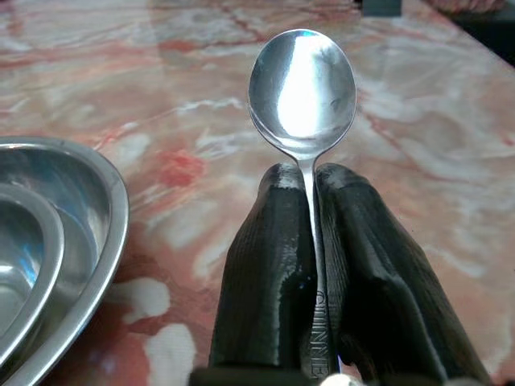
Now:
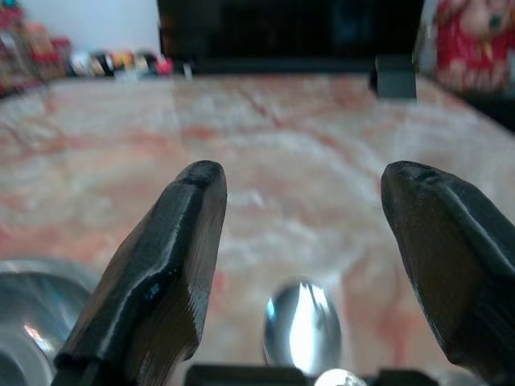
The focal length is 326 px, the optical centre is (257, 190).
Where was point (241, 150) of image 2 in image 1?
[221, 61]
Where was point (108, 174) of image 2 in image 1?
[88, 83]
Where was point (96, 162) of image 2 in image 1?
[75, 73]
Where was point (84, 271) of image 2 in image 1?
[75, 146]
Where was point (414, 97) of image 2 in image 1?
[398, 13]
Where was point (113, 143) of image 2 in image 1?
[91, 56]
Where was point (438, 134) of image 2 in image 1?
[416, 46]
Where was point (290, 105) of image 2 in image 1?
[272, 20]
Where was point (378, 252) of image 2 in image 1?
[345, 144]
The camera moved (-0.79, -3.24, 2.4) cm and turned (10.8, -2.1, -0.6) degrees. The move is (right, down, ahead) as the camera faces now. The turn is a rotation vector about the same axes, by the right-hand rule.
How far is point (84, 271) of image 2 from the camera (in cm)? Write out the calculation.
Same point in image 1: (75, 146)
Lens distortion: small
Without the rotation = (75, 146) rotated by (-10.8, 2.1, 0.6) degrees = (92, 206)
Parallax in y = 206 - 271 = -65 px
Pixels from centre = 206 - 190 = 16 px
Depth = (focal length * move down - pixels from centre * move ahead) / parallax = (326 * (-3.24) - 16 * 2.4) / (-65) = (-1056.24 - 38.4) / (-65) = -1094.64 / (-65) = 16.8 cm
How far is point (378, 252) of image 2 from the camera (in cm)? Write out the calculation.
Same point in image 1: (345, 144)
Lens distortion: small
Without the rotation = (345, 144) rotated by (-10.8, 2.1, 0.6) degrees = (357, 207)
Parallax in y = 207 - 252 = -45 px
Pixels from centre = 207 - 190 = 17 px
Depth = (focal length * move down - pixels from centre * move ahead) / parallax = (326 * (-3.24) - 17 * 2.4) / (-45) = (-1056.24 - 40.8) / (-45) = -1097.04 / (-45) = 24.4 cm
